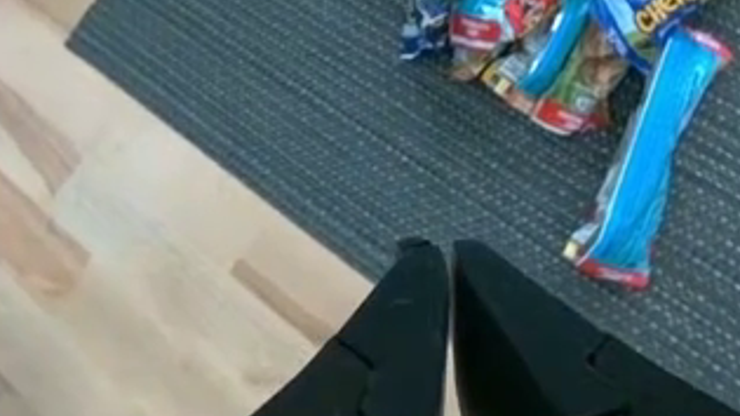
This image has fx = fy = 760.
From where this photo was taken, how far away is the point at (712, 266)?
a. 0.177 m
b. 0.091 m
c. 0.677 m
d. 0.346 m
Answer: d. 0.346 m
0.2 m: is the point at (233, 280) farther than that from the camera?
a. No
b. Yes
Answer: b. Yes
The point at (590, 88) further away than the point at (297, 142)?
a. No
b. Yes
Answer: a. No
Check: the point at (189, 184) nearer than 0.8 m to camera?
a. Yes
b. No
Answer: a. Yes
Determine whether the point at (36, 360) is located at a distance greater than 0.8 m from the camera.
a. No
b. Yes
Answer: a. No
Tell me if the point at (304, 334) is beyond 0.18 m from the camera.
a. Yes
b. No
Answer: a. Yes
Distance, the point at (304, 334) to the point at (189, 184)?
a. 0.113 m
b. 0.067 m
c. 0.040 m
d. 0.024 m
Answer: a. 0.113 m
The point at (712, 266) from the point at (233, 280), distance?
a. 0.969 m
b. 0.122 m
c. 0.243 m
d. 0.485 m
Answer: c. 0.243 m
